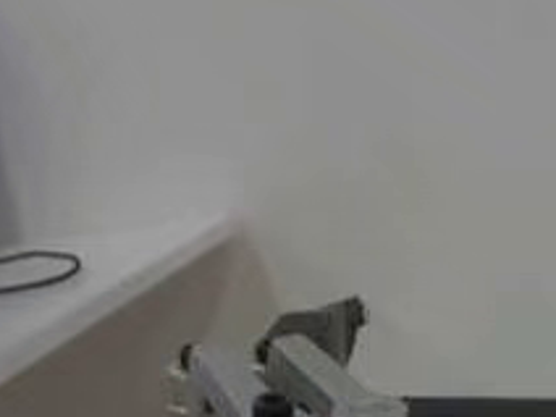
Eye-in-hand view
**Distance from the surface at (116, 184) to the surface at (510, 308) in millimetres?**
378

**For the surface at (192, 51) and the surface at (114, 287), which is farther from the camera?**
surface at (192, 51)

**Depth of the surface at (66, 148) from the viewer in millimetres?**
869

